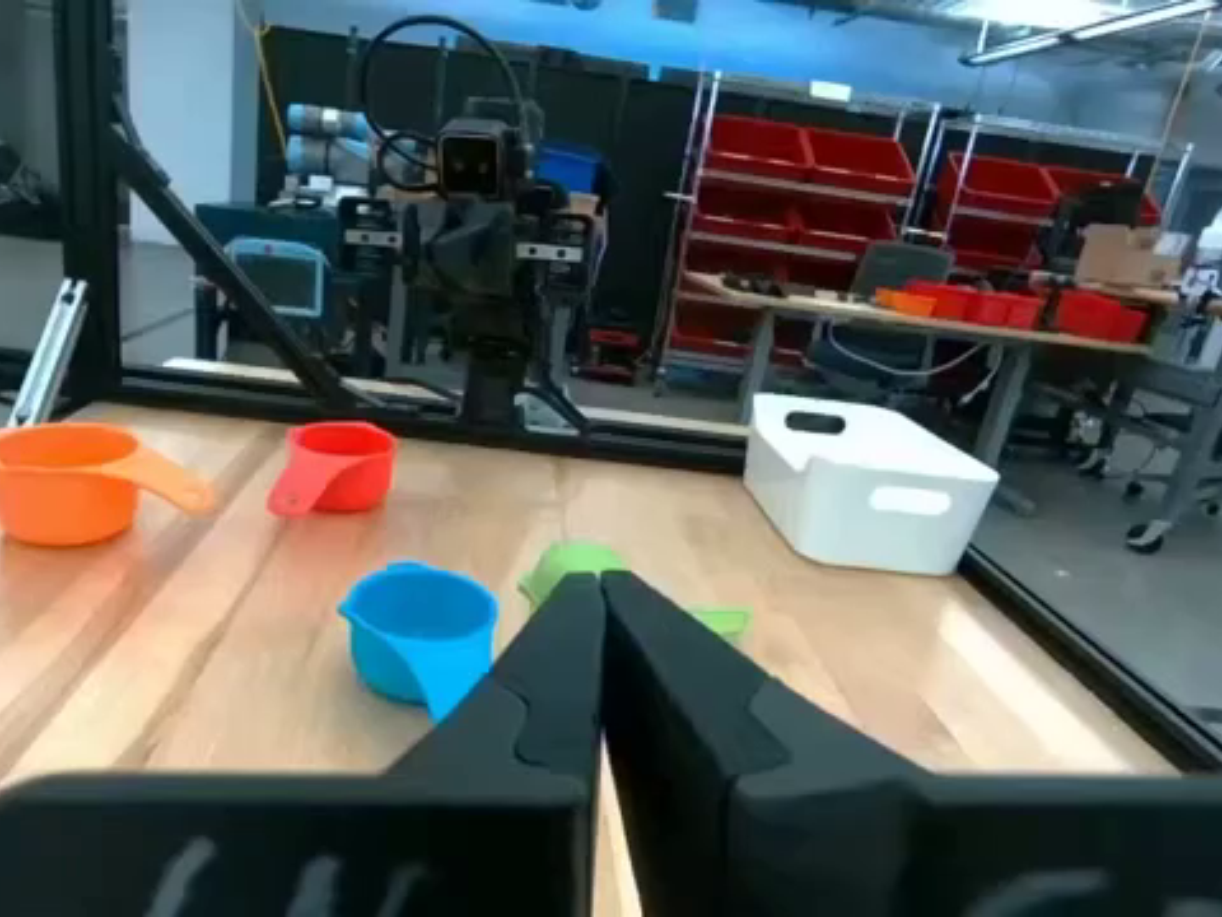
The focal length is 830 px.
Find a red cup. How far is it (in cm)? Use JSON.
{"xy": [352, 467], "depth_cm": 54.7}
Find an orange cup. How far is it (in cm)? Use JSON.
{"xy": [70, 469], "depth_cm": 45.5}
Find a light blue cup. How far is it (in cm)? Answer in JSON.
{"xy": [421, 612], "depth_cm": 42.1}
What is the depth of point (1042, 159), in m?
4.11
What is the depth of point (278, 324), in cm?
70.6
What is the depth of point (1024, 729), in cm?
42.2
